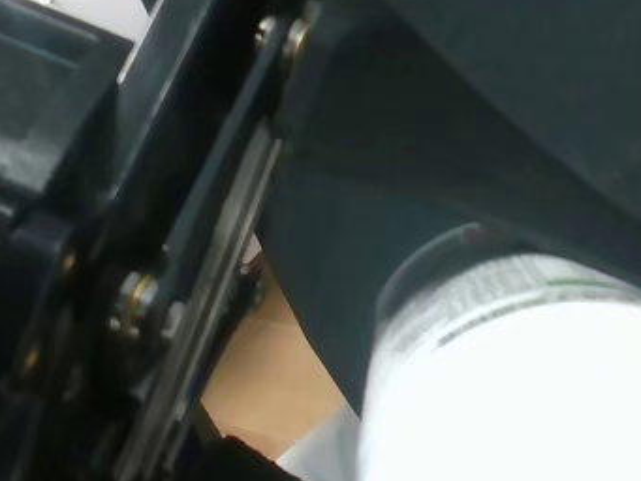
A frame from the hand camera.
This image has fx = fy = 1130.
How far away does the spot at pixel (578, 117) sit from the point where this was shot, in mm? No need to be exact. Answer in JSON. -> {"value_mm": 434}
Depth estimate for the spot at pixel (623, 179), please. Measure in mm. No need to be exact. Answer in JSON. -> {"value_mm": 420}
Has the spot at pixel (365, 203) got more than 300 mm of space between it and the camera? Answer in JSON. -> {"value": true}
